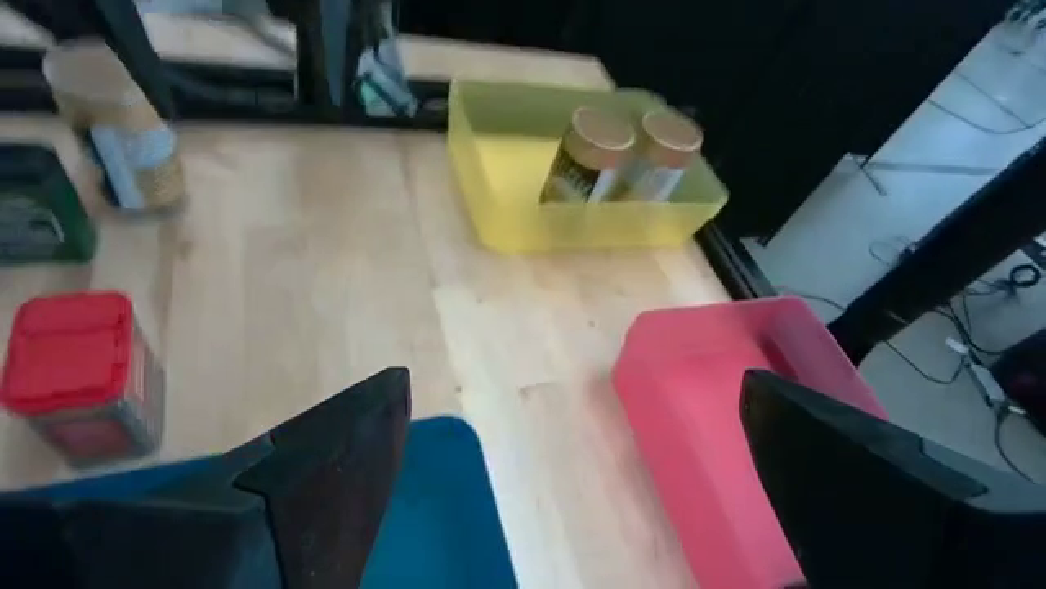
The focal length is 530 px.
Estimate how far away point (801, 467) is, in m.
0.086
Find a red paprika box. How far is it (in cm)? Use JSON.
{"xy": [82, 383], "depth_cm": 25.1}
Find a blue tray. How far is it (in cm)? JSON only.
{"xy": [442, 548], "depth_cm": 32.6}
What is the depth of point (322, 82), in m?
0.489
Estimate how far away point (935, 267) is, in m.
1.310
